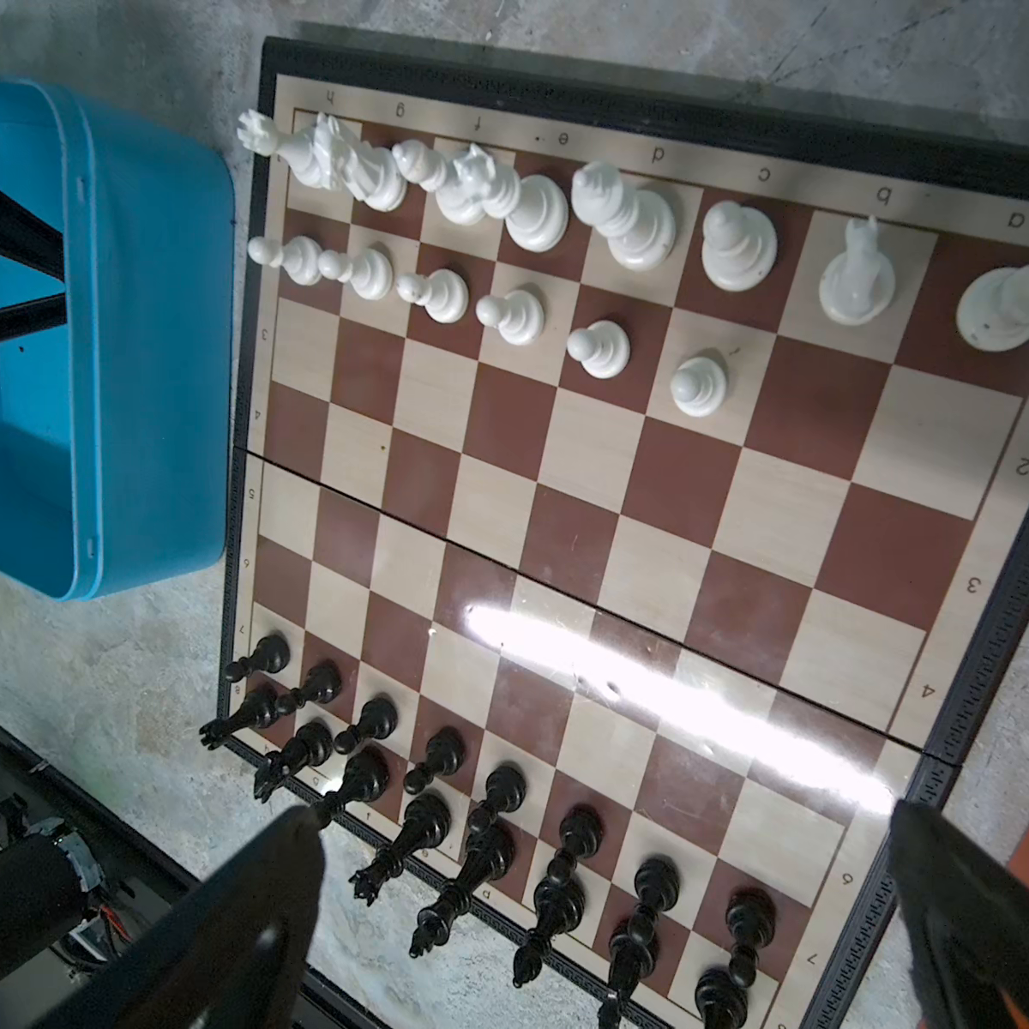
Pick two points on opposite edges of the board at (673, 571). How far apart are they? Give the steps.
Actual size ≈ 24.8 cm
Opposite edges: (621, 917), (743, 117)
Apparent size = √((743 - 621)² + (917 - 117)²) = 809 px
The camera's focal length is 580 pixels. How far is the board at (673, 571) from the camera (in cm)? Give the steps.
Depth = focal length × actual size / apparent size = 580 × 24.8 / 809 = 17.8 cm
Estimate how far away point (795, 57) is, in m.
0.164
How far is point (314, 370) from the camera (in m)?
0.226
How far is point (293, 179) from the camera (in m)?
0.216
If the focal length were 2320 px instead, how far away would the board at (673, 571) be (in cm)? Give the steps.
Depth = focal length × actual size / apparent size = 2320 × 24.8 / 809 = 71.1 cm
